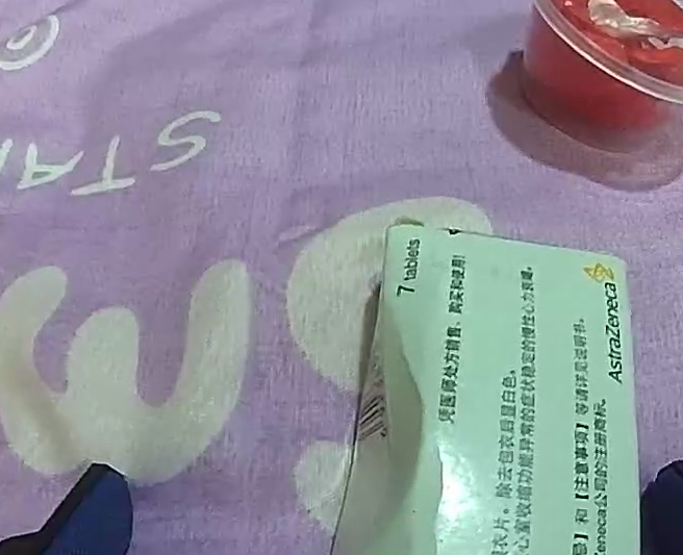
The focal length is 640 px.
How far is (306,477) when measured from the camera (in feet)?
0.348

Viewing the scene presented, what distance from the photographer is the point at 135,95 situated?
0.175 m

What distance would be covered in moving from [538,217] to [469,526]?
7.6cm

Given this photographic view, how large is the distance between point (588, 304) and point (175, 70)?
0.137 meters

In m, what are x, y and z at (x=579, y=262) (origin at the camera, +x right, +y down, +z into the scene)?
(0.043, -0.003, 0.111)

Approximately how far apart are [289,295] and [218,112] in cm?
6.5

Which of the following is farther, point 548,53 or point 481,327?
point 548,53

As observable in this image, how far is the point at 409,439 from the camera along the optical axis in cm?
9.5

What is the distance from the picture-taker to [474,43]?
0.180m

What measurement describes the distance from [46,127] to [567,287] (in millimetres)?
147

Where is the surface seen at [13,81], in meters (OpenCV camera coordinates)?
(-0.107, -0.063, 0.182)

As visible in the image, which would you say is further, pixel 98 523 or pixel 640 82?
pixel 640 82

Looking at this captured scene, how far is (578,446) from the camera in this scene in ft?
0.302

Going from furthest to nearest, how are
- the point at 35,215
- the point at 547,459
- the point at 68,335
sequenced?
the point at 35,215 > the point at 68,335 > the point at 547,459

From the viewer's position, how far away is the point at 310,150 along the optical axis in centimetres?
15.5

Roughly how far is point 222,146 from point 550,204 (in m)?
0.081

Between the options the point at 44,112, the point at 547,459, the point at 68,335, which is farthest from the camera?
the point at 44,112

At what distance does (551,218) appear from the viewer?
0.137m

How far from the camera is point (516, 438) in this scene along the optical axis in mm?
93

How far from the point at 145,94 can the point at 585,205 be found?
124mm

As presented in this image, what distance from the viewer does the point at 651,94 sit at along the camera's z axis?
129 millimetres

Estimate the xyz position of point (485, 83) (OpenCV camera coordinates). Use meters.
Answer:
(0.039, -0.053, 0.167)

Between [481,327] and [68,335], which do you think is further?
[68,335]
